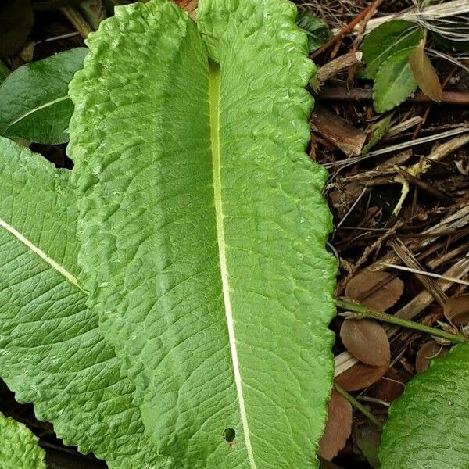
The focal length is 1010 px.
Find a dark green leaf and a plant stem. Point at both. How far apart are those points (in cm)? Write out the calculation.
Dark green leaf: at (393, 82), depth: about 56.3 cm
Plant stem: at (399, 321), depth: about 55.7 cm
Gap in the image plane: about 13.3 cm
Depth gap = 56.3 - 55.7 = 0.6 cm
Straight-line distance = sqrt(gap in the image plane^2 + depth gap^2) = sqrt(13.3^2 + 0.6^2) = 13.3 cm
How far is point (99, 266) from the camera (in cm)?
42.9
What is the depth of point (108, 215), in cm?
43.4
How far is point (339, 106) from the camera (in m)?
0.58
